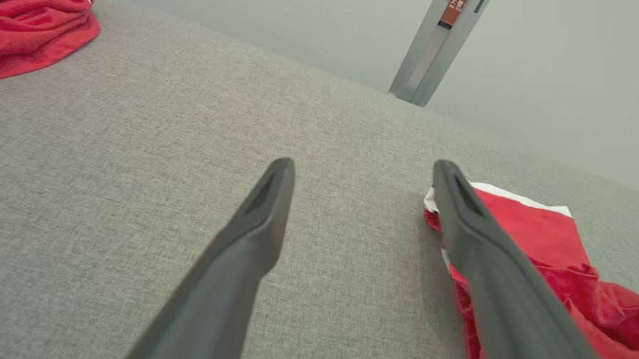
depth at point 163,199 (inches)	9
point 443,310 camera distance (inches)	9
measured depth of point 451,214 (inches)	3
